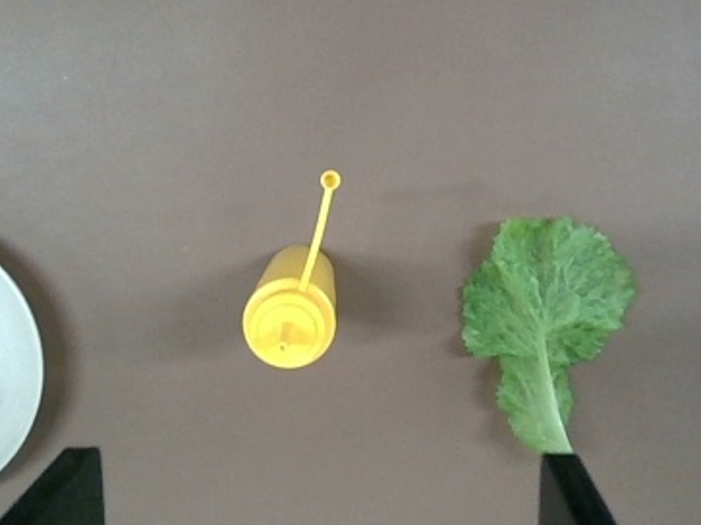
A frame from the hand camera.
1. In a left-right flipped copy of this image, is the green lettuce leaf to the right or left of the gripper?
left
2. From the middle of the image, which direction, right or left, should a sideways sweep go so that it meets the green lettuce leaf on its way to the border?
right
